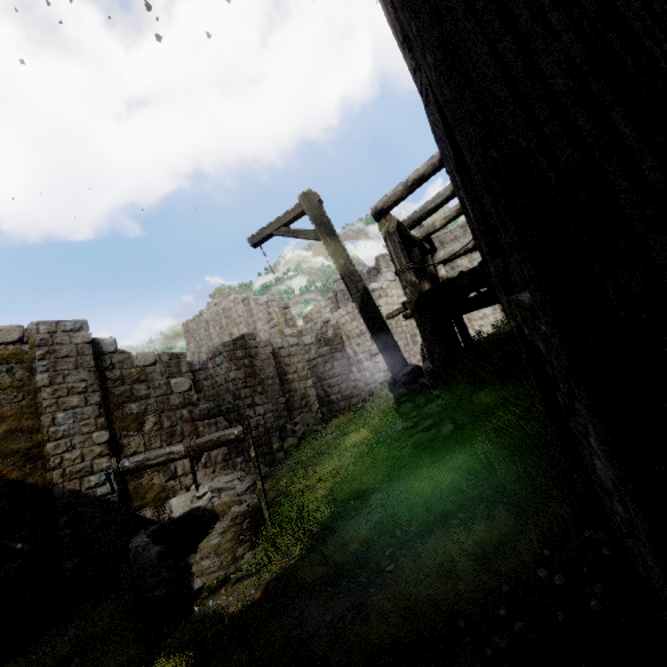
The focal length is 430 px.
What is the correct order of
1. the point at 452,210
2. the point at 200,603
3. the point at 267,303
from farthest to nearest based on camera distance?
the point at 267,303 > the point at 452,210 > the point at 200,603

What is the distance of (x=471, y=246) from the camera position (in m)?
16.7

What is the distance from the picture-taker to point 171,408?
12955 millimetres

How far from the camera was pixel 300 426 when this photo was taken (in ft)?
52.6

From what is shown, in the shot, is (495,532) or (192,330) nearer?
(495,532)

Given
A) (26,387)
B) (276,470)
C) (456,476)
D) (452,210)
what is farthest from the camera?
(452,210)

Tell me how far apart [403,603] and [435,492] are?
1.79 metres

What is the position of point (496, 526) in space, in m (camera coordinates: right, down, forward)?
(1.13, 1.33, 3.03)

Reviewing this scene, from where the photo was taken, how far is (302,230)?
24.7 feet

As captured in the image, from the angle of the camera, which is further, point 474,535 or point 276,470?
point 276,470

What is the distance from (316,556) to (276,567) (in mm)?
970

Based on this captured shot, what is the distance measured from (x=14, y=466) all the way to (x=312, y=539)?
8.42m

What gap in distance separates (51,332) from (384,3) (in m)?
11.0

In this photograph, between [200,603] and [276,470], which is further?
[276,470]

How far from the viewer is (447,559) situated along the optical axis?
9.76 ft

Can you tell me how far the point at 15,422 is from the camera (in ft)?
33.6

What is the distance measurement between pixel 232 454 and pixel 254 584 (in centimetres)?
911

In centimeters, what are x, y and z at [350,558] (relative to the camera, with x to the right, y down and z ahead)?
(15, 200, 394)

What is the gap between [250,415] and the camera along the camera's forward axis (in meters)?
14.4

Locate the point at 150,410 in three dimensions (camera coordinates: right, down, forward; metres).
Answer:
(-5.27, 2.19, 12.50)

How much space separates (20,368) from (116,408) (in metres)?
2.45

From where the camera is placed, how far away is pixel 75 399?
1096cm

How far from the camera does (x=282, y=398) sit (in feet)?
71.4
